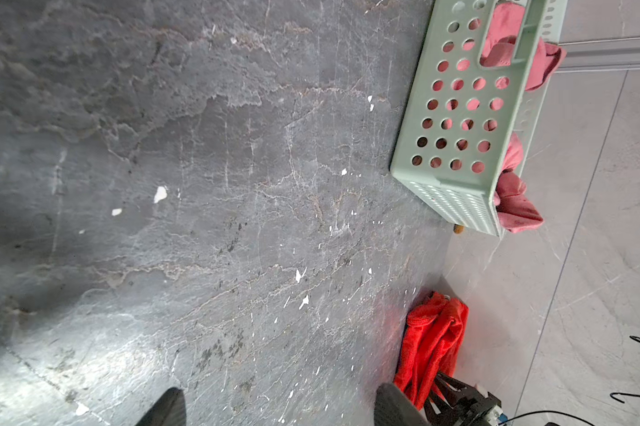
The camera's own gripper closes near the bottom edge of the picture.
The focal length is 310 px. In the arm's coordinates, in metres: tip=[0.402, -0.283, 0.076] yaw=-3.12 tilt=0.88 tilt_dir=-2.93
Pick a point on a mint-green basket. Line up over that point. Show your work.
Mint-green basket: at (447, 163)
Where the gripper would land: (168, 330)
Offset right in the image ≈ 0.216 m
Offset up in the image ≈ 0.052 m
Image right, in the arm's axes = (cos(yaw), sin(yaw)) = (cos(-3.12), sin(-3.12)) = (-1.000, -0.022)
Image up, in the arm's axes = (-sin(yaw), cos(yaw)) = (0.022, -1.000)
Move = offset right · image right + offset up · image up = 0.216 · (-1.000, -0.022) + 0.052 · (0.022, -1.000) = (-0.215, -0.057) m
Target = tip + move = (0.402, -0.283) + (-0.215, -0.057) = (0.187, -0.340) m
Length of the move = √((-0.215)² + (-0.057)²) = 0.222 m
Lined up before moving (within 0.02 m)? 0.222 ≥ 0.02, so no
